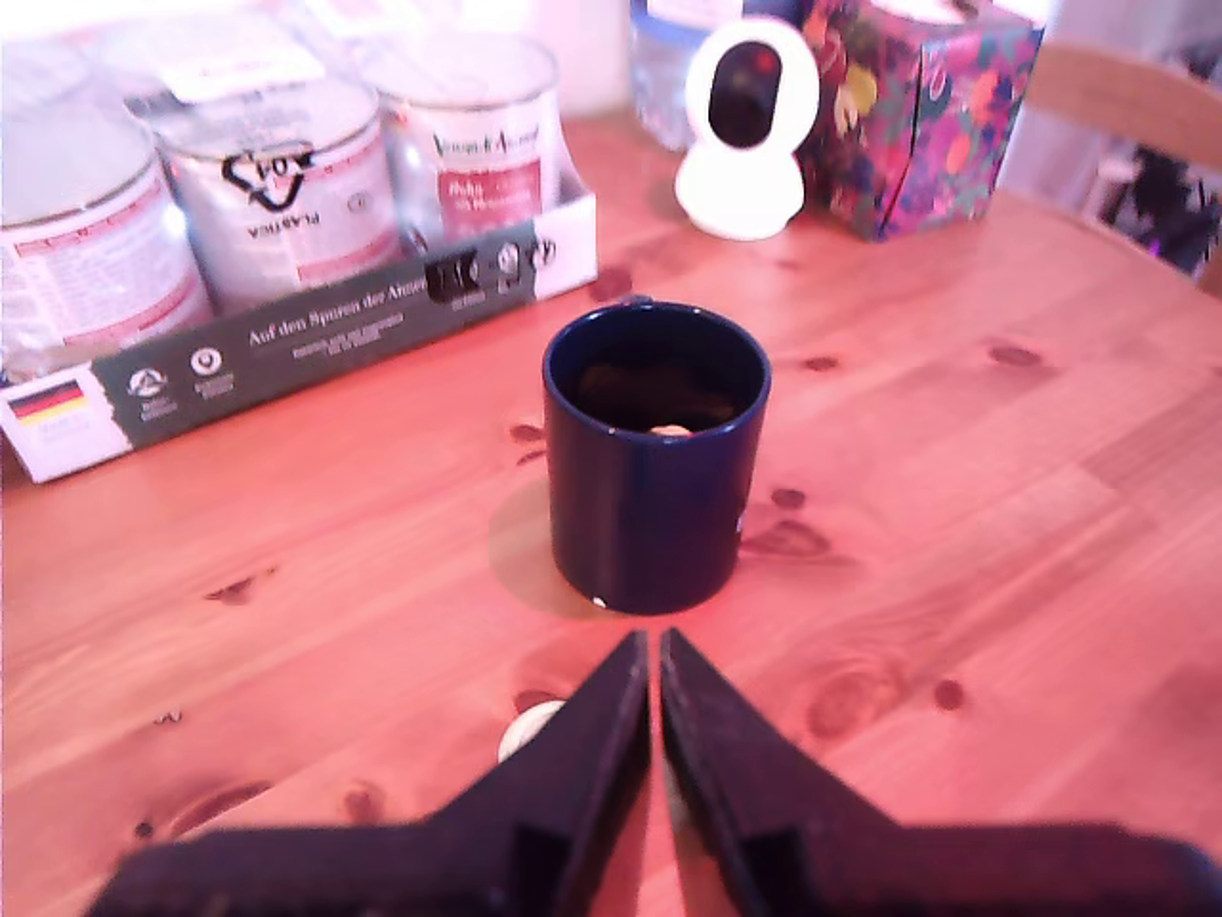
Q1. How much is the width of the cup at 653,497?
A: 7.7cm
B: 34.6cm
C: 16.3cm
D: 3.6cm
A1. A

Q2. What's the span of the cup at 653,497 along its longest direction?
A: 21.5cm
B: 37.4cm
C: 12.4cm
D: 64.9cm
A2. C

